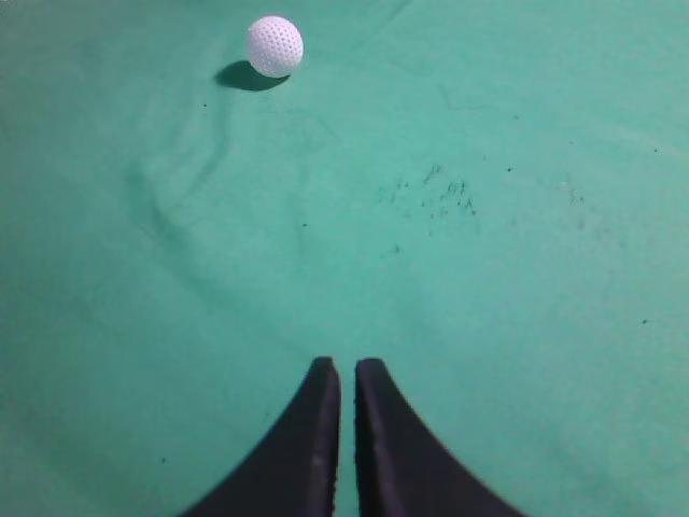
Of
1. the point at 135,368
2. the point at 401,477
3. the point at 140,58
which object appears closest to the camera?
the point at 401,477

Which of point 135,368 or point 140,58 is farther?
point 140,58

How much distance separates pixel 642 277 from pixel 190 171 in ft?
0.846

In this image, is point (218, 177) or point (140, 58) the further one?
point (140, 58)

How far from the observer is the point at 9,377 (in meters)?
0.237

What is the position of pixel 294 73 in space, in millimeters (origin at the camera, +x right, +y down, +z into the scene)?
(-39, -124, 395)

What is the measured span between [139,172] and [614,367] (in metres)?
0.279

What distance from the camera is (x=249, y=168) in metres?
0.327

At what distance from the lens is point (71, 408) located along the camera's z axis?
22.7 cm

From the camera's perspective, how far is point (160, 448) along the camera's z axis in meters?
0.215

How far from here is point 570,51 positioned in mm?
404

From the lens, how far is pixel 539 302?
0.257 m

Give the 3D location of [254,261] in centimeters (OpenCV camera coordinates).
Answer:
(-4.9, 1.1, 27.8)

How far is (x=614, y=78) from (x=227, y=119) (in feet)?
0.898

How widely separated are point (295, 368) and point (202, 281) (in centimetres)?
7.0

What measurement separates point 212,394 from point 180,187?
137 mm

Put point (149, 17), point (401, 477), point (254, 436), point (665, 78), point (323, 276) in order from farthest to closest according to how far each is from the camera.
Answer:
point (149, 17), point (665, 78), point (323, 276), point (254, 436), point (401, 477)

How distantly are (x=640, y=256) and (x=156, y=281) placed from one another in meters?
0.248

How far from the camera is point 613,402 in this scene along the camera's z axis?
22.3 cm

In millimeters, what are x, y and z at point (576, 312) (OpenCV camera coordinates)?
(109, 35, 252)

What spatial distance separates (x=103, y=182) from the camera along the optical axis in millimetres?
321

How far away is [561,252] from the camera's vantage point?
0.277 metres

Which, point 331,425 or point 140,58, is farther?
point 140,58
